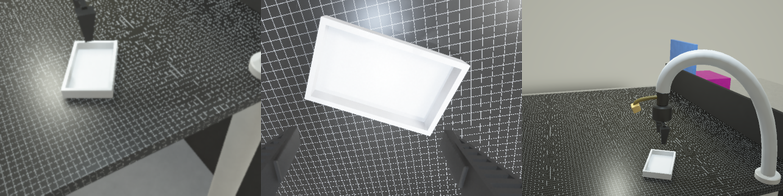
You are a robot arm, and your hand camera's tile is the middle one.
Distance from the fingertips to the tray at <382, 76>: 12.5 cm.
